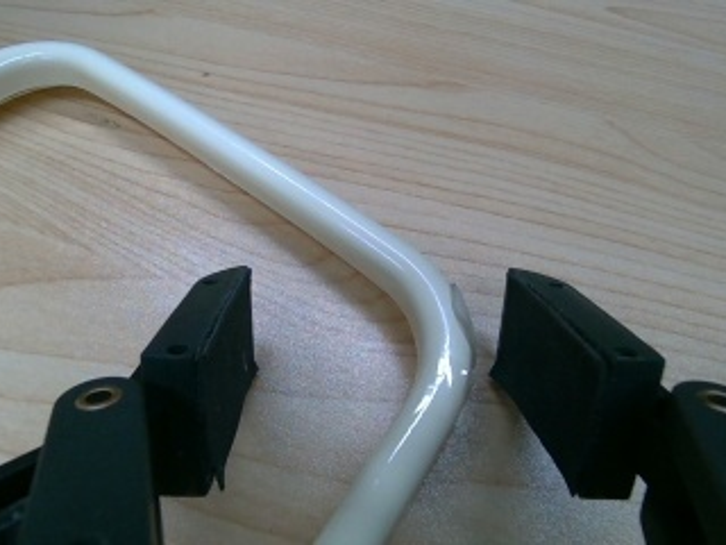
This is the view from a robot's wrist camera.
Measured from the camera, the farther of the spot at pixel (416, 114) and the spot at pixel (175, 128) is the spot at pixel (416, 114).
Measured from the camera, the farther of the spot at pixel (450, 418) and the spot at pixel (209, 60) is the spot at pixel (209, 60).
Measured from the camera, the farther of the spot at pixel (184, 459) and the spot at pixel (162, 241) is the spot at pixel (162, 241).
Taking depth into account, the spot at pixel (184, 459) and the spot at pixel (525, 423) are 69 mm apart.
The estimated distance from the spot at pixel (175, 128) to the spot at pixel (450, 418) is 101 mm.
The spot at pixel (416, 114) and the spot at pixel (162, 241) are 83 mm apart.
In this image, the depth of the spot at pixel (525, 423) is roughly 104 mm.
